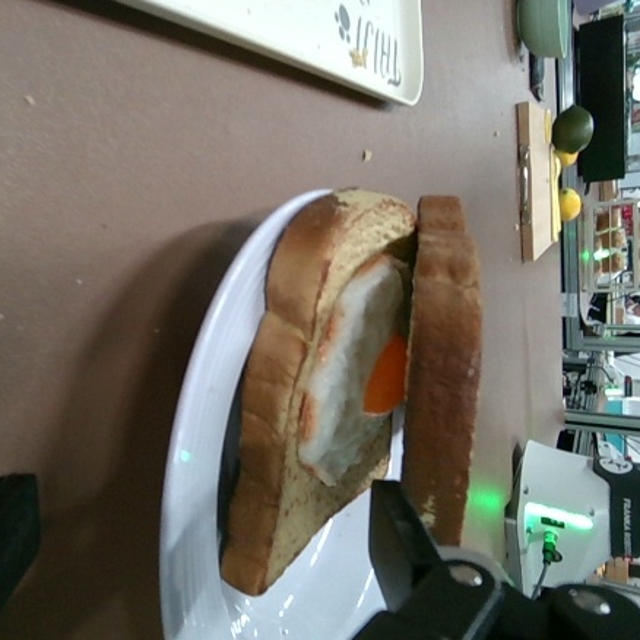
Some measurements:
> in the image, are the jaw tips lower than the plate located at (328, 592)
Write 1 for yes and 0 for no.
0.
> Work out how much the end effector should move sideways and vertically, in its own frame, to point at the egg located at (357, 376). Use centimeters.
It's 5.2 cm to the right and 3.0 cm up in the gripper's frame.
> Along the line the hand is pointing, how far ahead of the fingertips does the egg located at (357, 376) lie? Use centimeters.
4.0 cm more.
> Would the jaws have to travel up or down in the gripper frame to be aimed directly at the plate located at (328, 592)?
Move the gripper down.
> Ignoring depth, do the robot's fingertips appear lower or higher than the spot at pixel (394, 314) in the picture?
The robot's fingertips are lower in the picture.
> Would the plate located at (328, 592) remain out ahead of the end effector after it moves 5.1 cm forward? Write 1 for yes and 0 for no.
1
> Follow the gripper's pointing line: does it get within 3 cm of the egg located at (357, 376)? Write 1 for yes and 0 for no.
0
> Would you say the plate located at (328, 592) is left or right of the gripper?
Right!
